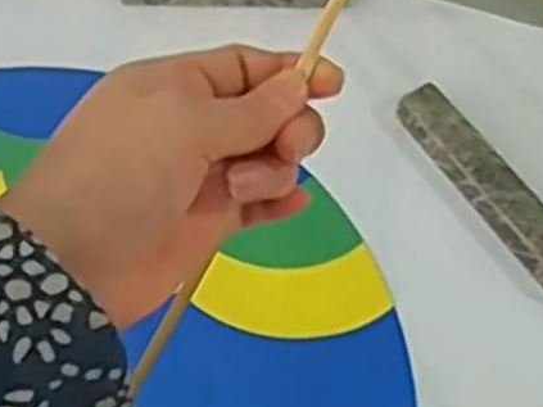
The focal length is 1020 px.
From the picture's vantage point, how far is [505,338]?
2.223 feet

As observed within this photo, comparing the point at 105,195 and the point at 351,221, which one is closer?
the point at 105,195

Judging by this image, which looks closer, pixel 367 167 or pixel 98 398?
pixel 98 398

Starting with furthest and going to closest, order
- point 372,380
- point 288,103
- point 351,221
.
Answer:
point 351,221
point 372,380
point 288,103

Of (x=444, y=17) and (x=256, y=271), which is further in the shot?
(x=444, y=17)

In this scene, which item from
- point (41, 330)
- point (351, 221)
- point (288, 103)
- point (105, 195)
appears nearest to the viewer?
point (41, 330)

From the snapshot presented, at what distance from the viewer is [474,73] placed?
0.77 metres

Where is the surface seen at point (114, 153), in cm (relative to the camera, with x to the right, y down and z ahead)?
(-4.6, -1.5, 30.0)

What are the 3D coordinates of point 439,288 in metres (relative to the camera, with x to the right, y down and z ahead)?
(0.115, 0.058, 0.703)

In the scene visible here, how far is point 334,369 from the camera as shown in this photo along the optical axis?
63.4 centimetres

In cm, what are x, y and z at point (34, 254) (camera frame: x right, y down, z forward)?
(-6.0, 1.3, 25.8)

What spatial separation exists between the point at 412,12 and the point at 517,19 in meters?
0.08

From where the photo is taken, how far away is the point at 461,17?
2.608ft

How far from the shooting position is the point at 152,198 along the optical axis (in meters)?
0.30

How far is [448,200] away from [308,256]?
0.12m

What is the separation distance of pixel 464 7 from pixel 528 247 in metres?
0.22

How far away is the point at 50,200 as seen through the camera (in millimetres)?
294

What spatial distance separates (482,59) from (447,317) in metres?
0.21

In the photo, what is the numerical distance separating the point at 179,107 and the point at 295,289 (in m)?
0.36

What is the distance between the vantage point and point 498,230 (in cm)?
69.1

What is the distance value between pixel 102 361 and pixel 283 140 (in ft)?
0.33

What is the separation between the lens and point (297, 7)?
0.80 meters

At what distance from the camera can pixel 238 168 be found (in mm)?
337
